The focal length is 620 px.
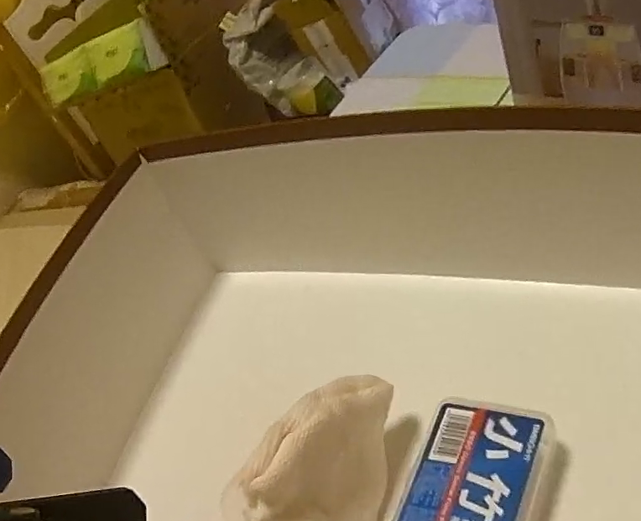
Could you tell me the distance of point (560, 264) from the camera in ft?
1.019

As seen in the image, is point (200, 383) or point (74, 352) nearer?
point (74, 352)

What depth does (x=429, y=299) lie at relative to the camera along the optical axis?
34.8cm

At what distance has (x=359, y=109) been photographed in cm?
53.2

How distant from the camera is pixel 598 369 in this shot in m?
0.278

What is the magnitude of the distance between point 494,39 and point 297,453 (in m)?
0.460

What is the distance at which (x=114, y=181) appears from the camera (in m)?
0.356

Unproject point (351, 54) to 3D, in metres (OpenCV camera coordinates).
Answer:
(0.040, -0.344, 1.006)

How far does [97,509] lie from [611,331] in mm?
248

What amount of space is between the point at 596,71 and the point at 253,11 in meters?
0.785

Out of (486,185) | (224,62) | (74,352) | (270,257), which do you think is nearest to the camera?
(486,185)

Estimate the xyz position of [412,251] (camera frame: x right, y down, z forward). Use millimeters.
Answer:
(51, -5, 348)

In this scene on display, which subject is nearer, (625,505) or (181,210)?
(625,505)

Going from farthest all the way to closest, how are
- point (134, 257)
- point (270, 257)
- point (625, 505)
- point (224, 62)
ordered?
point (224, 62), point (270, 257), point (134, 257), point (625, 505)

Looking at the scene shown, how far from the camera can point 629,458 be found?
0.240 meters

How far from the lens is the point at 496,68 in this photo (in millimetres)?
510

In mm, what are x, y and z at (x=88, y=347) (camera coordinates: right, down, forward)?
(-132, 43, 336)

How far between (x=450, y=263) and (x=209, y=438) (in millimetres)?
166

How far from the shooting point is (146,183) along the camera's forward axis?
376 millimetres

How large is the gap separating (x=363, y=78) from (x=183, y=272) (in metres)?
0.273

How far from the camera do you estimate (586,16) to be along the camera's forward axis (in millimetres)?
329

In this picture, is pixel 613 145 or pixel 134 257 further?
pixel 134 257

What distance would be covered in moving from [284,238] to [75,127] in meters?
1.035
